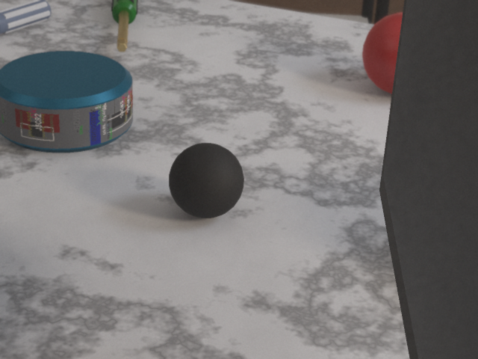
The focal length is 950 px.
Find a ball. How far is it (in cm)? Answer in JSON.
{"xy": [206, 180], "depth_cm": 48.1}
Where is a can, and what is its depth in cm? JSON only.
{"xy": [65, 101], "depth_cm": 54.8}
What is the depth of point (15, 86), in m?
0.561
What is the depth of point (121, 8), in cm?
75.3
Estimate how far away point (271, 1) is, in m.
3.081
